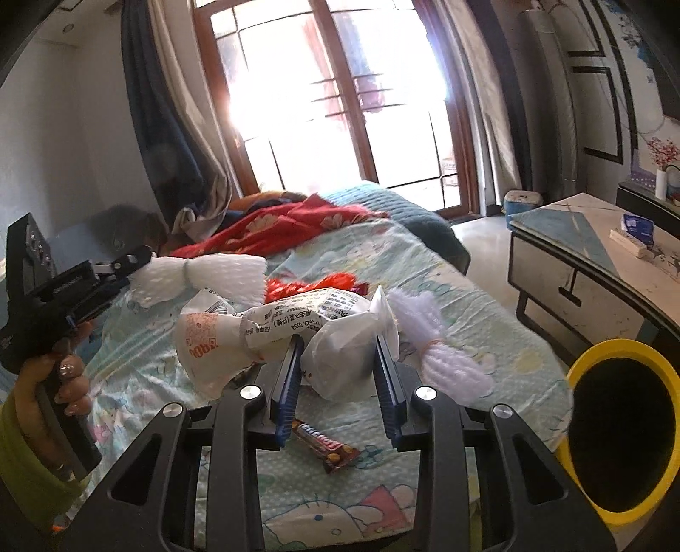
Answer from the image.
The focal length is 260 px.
Question: Camera-to-point [282, 481] range in meters? Just the number.
Answer: 0.168

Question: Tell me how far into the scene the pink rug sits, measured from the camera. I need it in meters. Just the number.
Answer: Not visible

Question: Give me the range from the camera to the sheet at pixel [468, 306]. I need it in meters. Just the number.
Answer: 0.296

Question: At which pixel can you see a brown candy bar wrapper, and how far away, in meters?
Answer: [327, 446], 0.180 meters

Question: Where in the image do you see the crumpled white printed plastic bag, and how far from the camera (in meters)?
Answer: [299, 316], 0.126 meters

